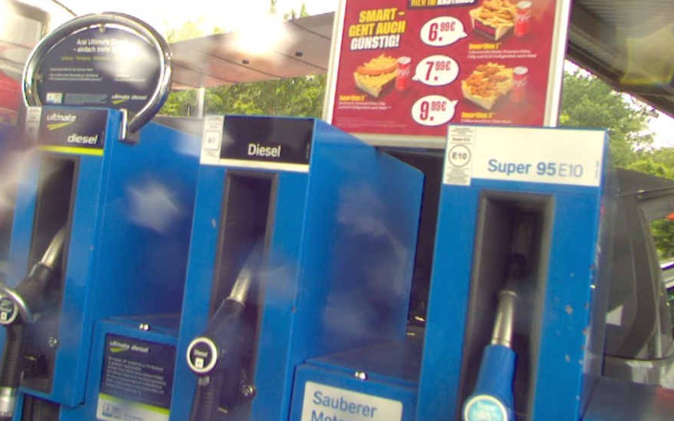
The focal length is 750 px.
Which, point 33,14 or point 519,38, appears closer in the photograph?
point 519,38

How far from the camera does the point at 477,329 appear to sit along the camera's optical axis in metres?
2.37

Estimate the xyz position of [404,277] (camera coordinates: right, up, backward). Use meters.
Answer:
(0.14, -0.14, -1.65)

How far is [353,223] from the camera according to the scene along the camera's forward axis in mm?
1295

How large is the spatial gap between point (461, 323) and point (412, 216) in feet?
2.90

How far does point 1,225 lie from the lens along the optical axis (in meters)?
1.75

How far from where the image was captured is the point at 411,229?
166 centimetres

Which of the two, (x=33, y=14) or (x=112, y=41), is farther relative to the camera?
(x=33, y=14)

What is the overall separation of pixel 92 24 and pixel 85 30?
0.10 meters

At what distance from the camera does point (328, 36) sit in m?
1.36

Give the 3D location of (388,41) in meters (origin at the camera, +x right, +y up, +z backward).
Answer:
(0.09, 0.32, -1.50)

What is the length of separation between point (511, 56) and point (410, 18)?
0.17m

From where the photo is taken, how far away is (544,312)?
2340 mm

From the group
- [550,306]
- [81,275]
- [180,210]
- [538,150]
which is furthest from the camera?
[81,275]

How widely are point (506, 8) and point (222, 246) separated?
76cm

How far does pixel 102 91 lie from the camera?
55.4 inches

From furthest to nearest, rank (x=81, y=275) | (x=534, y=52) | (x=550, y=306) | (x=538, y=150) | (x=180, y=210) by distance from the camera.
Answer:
(x=81, y=275)
(x=550, y=306)
(x=180, y=210)
(x=534, y=52)
(x=538, y=150)

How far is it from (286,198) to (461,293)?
869mm

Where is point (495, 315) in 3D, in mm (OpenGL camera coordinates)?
(439, -286, -2247)

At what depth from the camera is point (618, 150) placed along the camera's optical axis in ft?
3.92

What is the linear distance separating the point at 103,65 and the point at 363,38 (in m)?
0.50

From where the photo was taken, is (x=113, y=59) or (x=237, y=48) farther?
(x=237, y=48)

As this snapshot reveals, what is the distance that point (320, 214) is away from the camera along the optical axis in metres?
1.19
